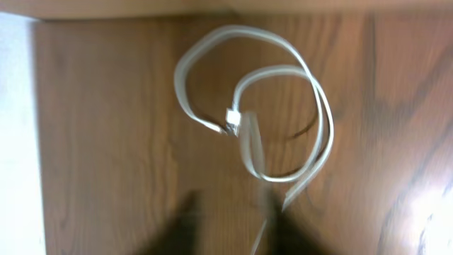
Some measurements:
How far in front of the tool tip does the paler brown board at pixel (129, 155) sit along the gripper's axis, ignoring sideways offset? Roughly is fine.
Answer: About 22 centimeters.
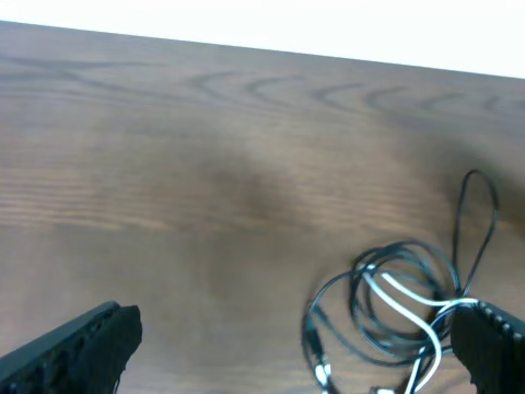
How far in front of the tool tip does the paler brown board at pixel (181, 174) sit along the gripper's axis, ignoring sideways offset? Roughly is fine.
Answer: About 37 centimeters.
